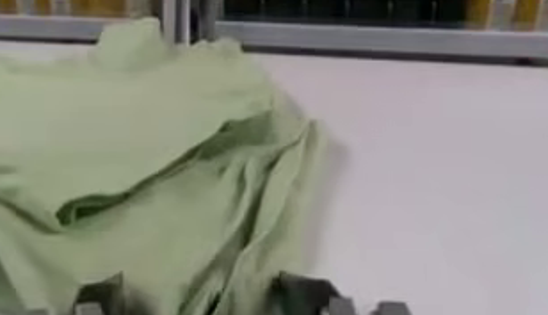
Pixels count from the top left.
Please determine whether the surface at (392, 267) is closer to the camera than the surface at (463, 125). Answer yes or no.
Yes
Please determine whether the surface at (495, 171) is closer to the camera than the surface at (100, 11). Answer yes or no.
Yes
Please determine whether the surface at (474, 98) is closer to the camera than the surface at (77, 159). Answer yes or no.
No
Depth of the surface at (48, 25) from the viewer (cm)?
102.1 cm
